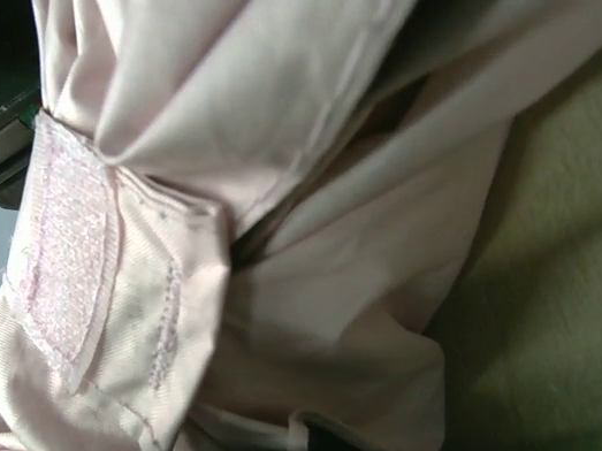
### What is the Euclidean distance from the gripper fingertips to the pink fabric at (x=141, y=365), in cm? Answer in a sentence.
Distance from the claw tips to the pink fabric at (x=141, y=365) is estimated at 8.0 centimeters.

